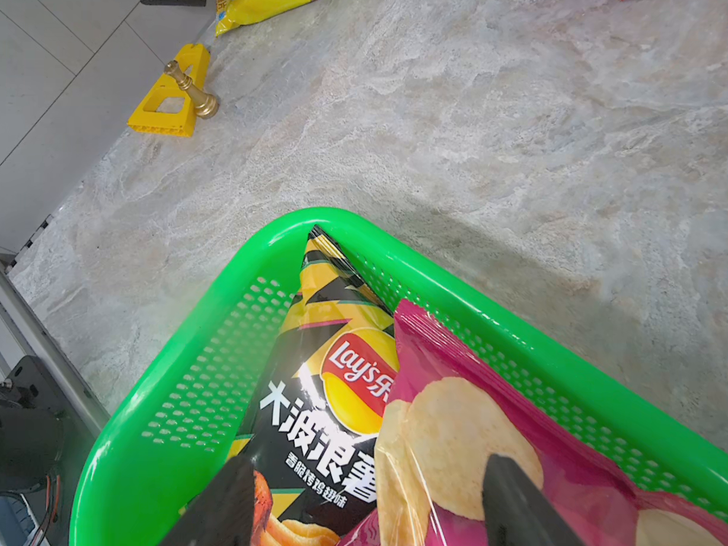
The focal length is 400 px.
(1) Was the camera aimed too far left to have the green basket at (157,455) centred? Format: JSON
Solution: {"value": "no"}
(2) Which side should I shove the green basket at (157,455) from, right or left, so it slides out of the frame across the more distant side edge? Format: JSON
Solution: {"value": "left"}
